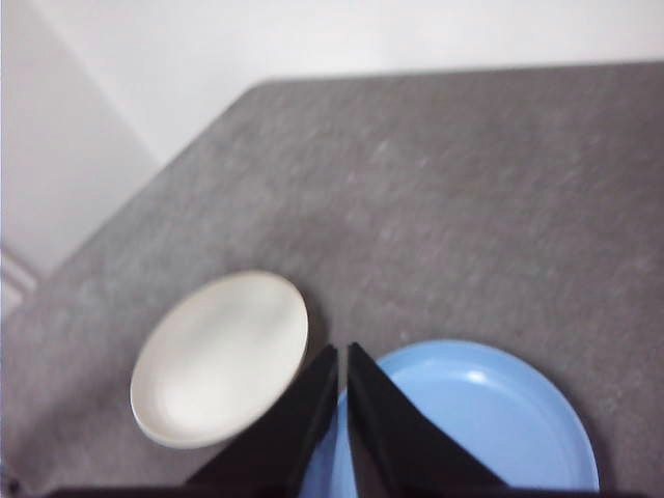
<question>Measured only along the gripper's pointing direction, how far away from the fingertips is the blue plate at (476, 425), in inches? Reply in plain English.</question>
<answer>7.4 inches in the pointing direction.</answer>
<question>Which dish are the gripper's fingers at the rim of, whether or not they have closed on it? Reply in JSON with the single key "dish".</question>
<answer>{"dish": "blue plate"}</answer>
<question>Give the horizontal offset in the image from the fingertips to the blue plate at (476, 425). (in inches) Reply in plain English.</question>
<answer>Looks like 4.2 inches right.</answer>
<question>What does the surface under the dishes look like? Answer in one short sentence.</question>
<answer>It is a dark grey-brown, slightly mottled surface.</answer>
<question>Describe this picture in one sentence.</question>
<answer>A black gripper reaches in from the bottom of the view at the edge of a blue plate, with a white bowl to the left on a dark grey-brown surface.</answer>
<question>How long is a straight line from the fingertips to the white plate at (221, 356), in inches? Reply in plain English.</question>
<answer>Close to 16.5 inches.</answer>
